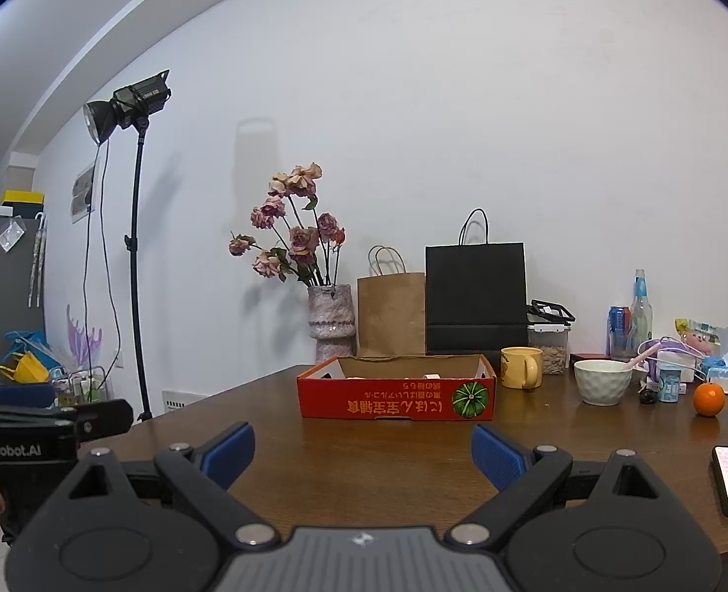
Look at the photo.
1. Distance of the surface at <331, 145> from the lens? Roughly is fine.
About 112 cm
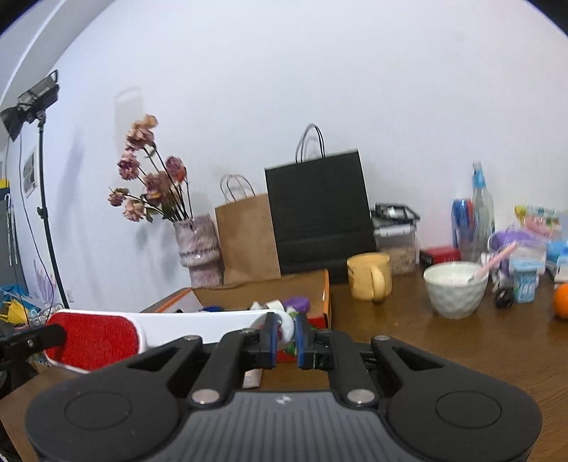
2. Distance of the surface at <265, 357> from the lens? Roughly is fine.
About 9 cm
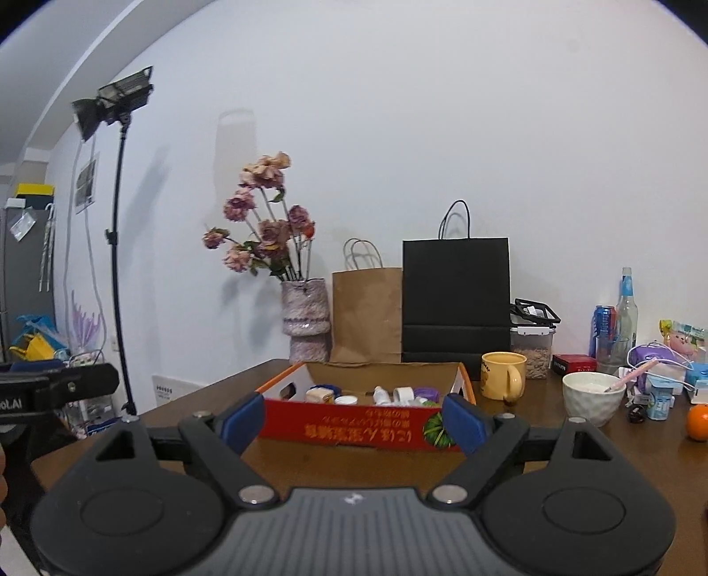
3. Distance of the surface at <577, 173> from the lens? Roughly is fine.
About 65 cm
